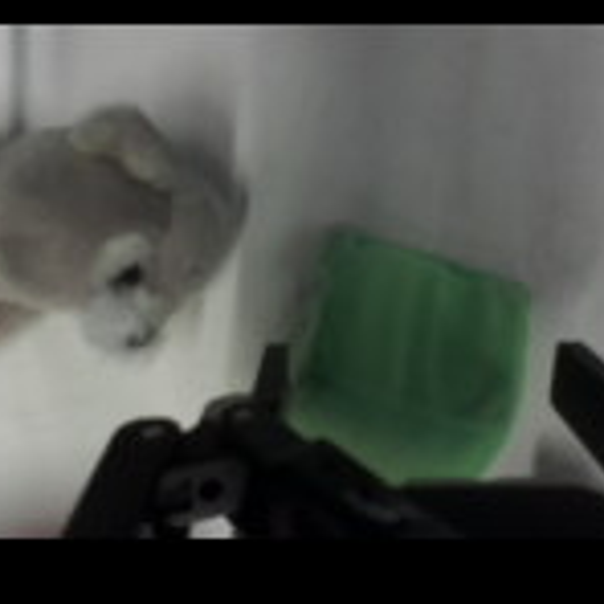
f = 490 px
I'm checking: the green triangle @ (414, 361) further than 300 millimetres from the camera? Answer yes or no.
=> no
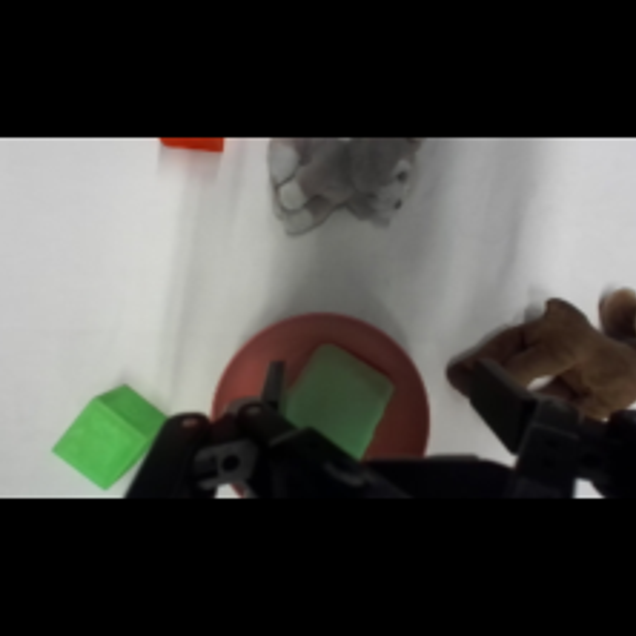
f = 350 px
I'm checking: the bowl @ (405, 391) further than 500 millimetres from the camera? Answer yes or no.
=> no
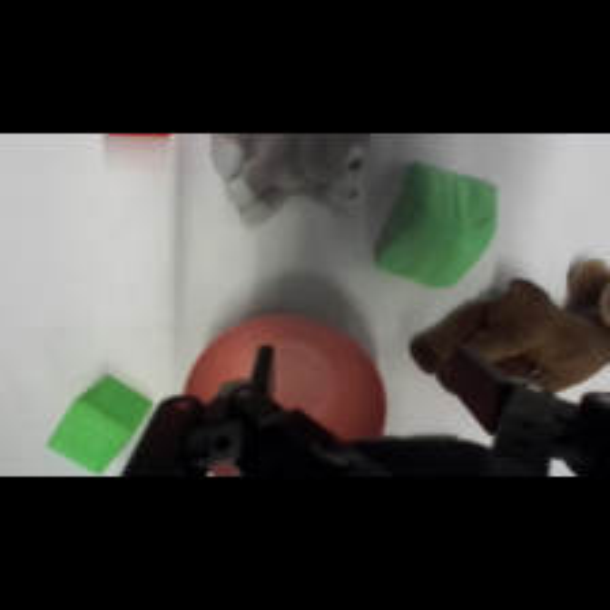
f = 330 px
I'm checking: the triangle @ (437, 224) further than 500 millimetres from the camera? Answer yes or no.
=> no
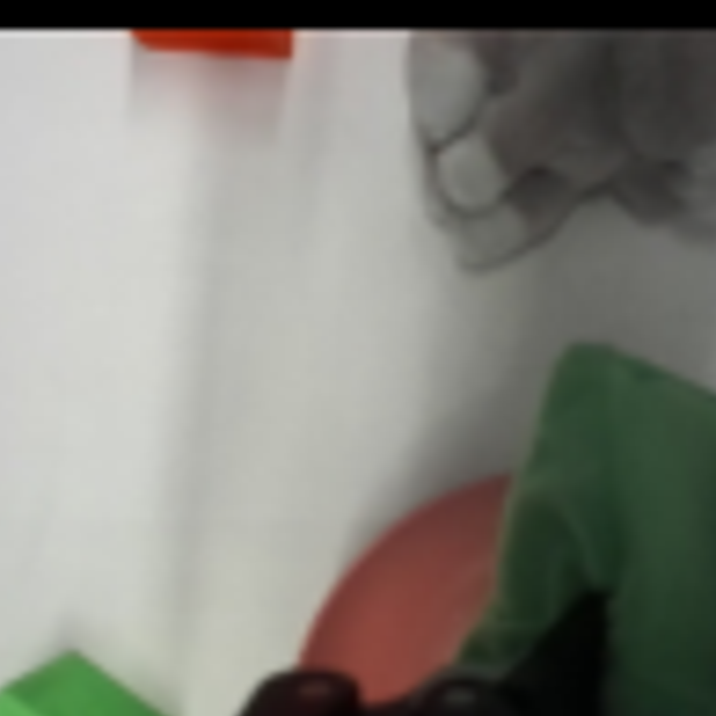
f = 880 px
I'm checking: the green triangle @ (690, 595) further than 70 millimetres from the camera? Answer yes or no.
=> yes
